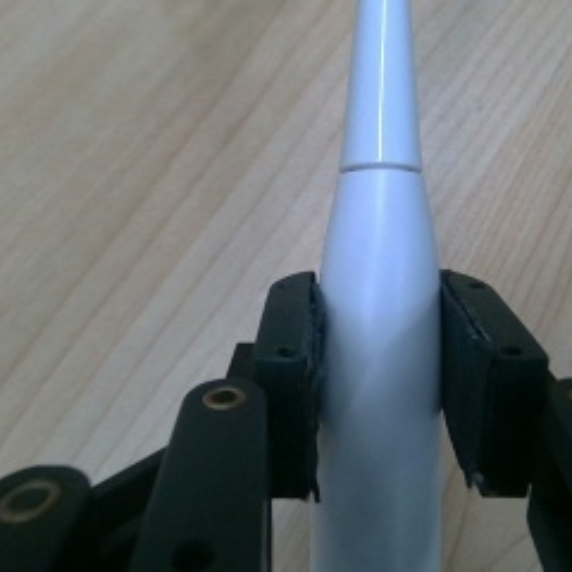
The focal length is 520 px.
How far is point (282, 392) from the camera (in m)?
0.07
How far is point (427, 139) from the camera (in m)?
0.16
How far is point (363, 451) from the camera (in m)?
0.09
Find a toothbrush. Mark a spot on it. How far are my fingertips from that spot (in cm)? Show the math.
Where the fingertips would meet: at (366, 320), depth ≈ 11.4 cm
Toothbrush: at (375, 515), depth ≈ 8.8 cm
Ahead = object depth − fingertip depth = 8.8 − 11.4 = -2.6 cm
Right of the fingertips ≈ -0.1 cm
Down from the fingertips ≈ 3.2 cm
Distance = √(ahead² + right² + down²) = √((-2.6)² + (-0.1)² + 3.2²) = 4.1 cm
